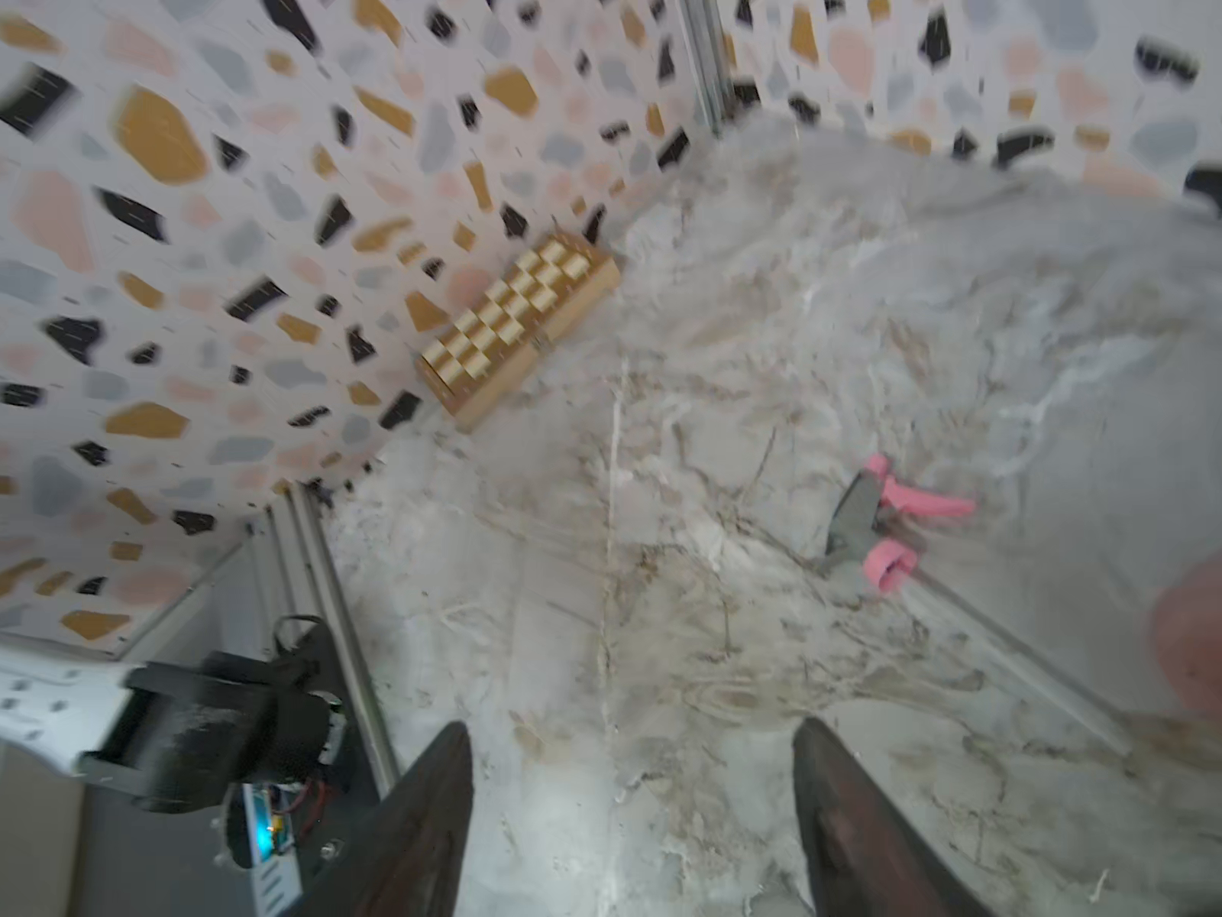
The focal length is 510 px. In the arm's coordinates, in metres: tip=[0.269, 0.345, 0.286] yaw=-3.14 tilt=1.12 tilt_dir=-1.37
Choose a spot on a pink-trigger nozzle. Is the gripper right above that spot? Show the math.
Pink-trigger nozzle: at (883, 526)
Going straight down, the gripper lands at: (804, 817)
Gap right in the image ≈ 0.081 m
Gap up in the image ≈ 0.157 m
Image right, in the arm's axes = (cos(yaw), sin(yaw)) = (cos(-3.14), sin(-3.14)) = (-1.000, -0.002)
Image up, in the arm's axes = (-sin(yaw), cos(yaw)) = (0.002, -1.000)
Move = gap right * image right + gap up * image up = 0.081 * (-1.000, -0.002) + 0.157 * (0.002, -1.000) = (-0.081, -0.157) m
Target = tip + move = (0.269, 0.345) + (-0.081, -0.157) = (0.188, 0.188) m
Distance to move = sqrt((-0.081)^2 + (-0.157)^2) = 0.177 m
Lined up (within 0.02 m)? 0.177 >= 0.02, so no
